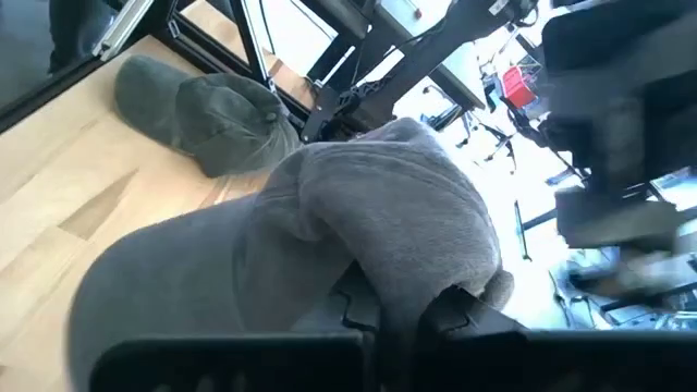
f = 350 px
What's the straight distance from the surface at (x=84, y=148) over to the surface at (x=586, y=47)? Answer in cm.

51.8 centimetres

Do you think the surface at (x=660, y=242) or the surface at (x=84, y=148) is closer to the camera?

the surface at (x=660, y=242)

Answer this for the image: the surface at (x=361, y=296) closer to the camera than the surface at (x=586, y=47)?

yes

